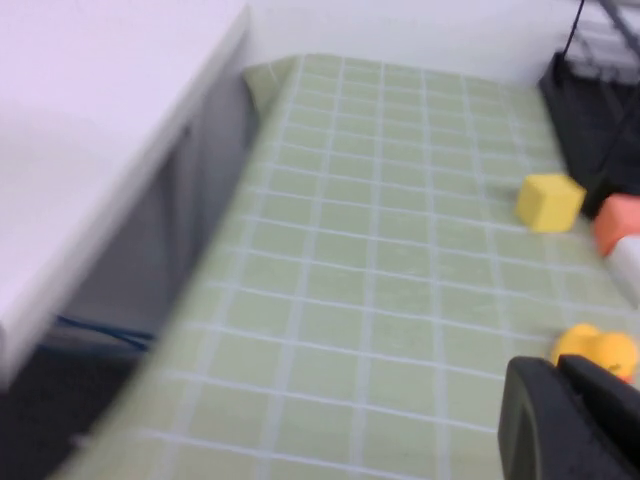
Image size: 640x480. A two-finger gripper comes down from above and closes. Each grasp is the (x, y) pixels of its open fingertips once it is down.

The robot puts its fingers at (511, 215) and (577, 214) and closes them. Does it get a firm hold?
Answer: Yes

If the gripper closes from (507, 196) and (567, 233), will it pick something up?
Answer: Yes

